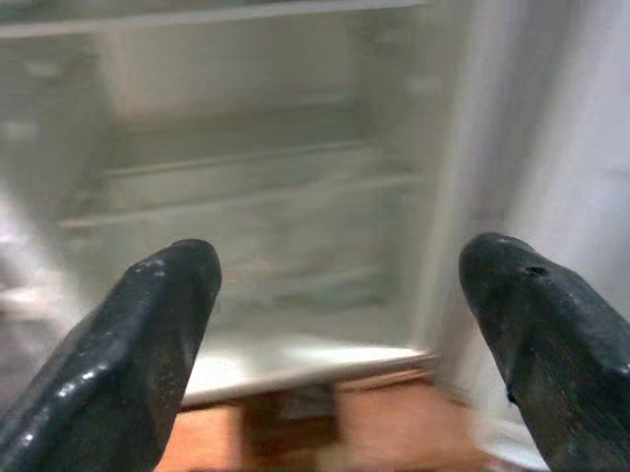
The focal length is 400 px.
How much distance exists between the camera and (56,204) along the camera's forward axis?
1.406 feet

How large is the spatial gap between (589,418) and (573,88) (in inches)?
8.79

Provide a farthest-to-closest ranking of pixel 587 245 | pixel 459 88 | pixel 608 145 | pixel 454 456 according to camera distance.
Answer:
pixel 454 456, pixel 459 88, pixel 587 245, pixel 608 145

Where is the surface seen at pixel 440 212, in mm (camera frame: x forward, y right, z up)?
(399, 123, 22)

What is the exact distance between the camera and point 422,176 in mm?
416

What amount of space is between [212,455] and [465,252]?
52.0 cm

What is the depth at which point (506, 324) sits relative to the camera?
82 mm

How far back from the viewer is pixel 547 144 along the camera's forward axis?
25.2 centimetres

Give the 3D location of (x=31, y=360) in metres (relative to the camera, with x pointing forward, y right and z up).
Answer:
(0.427, -0.300, -0.133)

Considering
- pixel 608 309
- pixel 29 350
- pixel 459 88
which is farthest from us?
pixel 29 350

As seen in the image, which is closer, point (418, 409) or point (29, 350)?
point (29, 350)

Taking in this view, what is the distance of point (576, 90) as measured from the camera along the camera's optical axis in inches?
8.79

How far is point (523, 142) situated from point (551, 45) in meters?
0.063

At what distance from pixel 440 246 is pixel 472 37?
7.79 inches

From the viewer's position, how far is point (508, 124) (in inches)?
11.78

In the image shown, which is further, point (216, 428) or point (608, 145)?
point (216, 428)

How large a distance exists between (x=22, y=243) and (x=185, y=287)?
1.238 ft

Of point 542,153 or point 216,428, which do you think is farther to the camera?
point 216,428

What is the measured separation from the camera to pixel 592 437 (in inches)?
2.40

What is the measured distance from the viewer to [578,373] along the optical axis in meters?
0.063

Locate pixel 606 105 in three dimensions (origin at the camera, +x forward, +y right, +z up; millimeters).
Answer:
(206, 150, 67)

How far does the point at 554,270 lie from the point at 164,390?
7.2 cm

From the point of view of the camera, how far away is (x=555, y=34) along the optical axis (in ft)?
0.798
